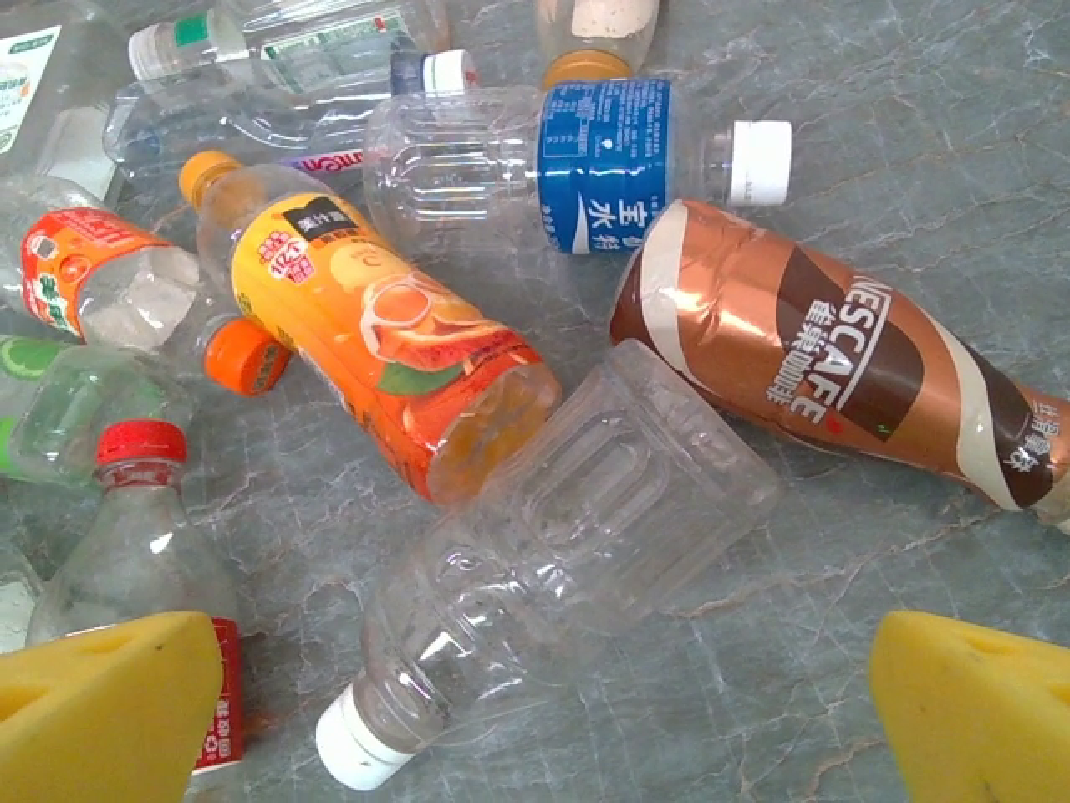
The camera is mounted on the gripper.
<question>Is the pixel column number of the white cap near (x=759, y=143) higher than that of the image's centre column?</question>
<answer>yes</answer>
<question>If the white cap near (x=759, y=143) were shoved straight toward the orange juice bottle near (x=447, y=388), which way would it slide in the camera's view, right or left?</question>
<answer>left</answer>
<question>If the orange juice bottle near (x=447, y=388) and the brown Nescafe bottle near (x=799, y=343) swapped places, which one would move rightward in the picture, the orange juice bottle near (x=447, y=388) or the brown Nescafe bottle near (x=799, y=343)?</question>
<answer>the orange juice bottle</answer>
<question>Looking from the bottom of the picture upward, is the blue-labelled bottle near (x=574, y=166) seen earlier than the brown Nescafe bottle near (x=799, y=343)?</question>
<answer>no</answer>
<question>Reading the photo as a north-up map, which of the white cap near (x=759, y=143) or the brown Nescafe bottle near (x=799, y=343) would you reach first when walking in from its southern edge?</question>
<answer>the brown Nescafe bottle</answer>
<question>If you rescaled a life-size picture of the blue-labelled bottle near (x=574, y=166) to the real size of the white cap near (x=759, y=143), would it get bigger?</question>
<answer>no</answer>
